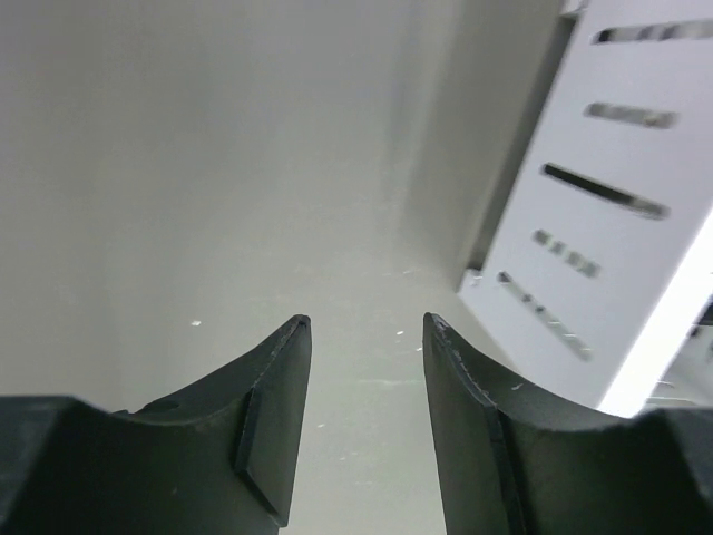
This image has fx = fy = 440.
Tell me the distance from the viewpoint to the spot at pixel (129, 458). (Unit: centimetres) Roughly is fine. The spot at pixel (129, 458) sits 5 centimetres from the camera.
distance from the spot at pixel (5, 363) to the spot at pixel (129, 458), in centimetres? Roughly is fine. A straight line from the spot at pixel (5, 363) to the spot at pixel (129, 458) would be 28 centimetres long.
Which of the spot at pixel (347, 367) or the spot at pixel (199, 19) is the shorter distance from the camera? Of the spot at pixel (199, 19) and the spot at pixel (347, 367), the one nearer the lens is the spot at pixel (199, 19).
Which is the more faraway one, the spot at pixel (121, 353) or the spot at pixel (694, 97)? Comparing the spot at pixel (694, 97) and the spot at pixel (121, 353), the more distant object is the spot at pixel (121, 353).
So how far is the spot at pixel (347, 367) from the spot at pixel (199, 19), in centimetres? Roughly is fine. Going straight from the spot at pixel (347, 367) to the spot at pixel (199, 19) covers 22 centimetres.
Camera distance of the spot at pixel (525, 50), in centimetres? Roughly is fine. The distance from the camera to the spot at pixel (525, 50) comes out to 23 centimetres.
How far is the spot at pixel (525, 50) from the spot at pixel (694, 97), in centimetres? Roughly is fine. Measured point to point, the spot at pixel (525, 50) and the spot at pixel (694, 97) are 10 centimetres apart.
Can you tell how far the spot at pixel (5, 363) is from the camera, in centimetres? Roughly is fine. The camera is separated from the spot at pixel (5, 363) by 25 centimetres.
